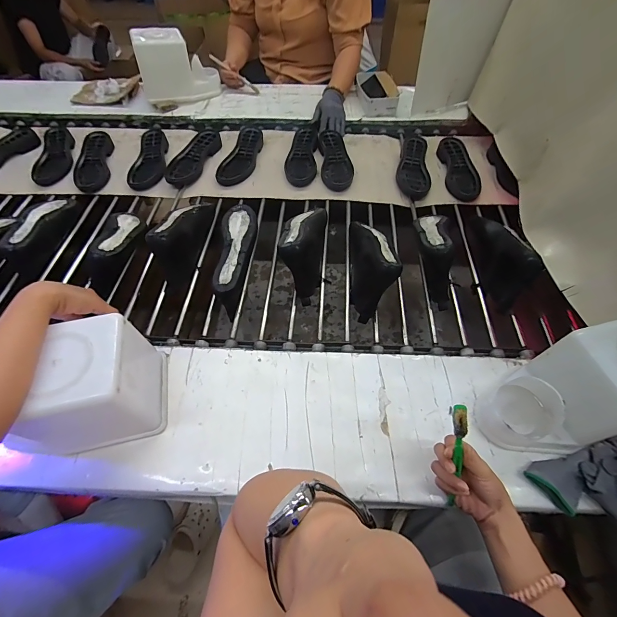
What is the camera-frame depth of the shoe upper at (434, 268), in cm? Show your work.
Opposite edges: (425, 216), (445, 310)
Physical span across the line of sight: about 20.8 cm
Span in pixels = sqrt((445 - 425)^2 + (310 - 216)^2) = 96 px
Focal length: about 320 px
Distance = focal length * physical span / span in pixels = 320 * 20.8 / 96 = 69.3 cm
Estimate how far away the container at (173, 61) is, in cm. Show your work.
Opposite edges: (130, 30), (220, 93)
Physical span across the line of sight: about 35.8 cm
Span in pixels = sqrt((220 - 130)^2 + (93 - 30)^2) = 110 px
Distance = focal length * physical span / span in pixels = 320 * 35.8 / 110 = 104.1 cm
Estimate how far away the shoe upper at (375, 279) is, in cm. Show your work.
Opposite edges: (363, 224), (365, 324)
Physical span across the line of sight: about 21.8 cm
Span in pixels = sqrt((365 - 363)^2 + (324 - 224)^2) = 100 px
Distance = focal length * physical span / span in pixels = 320 * 21.8 / 100 = 69.8 cm
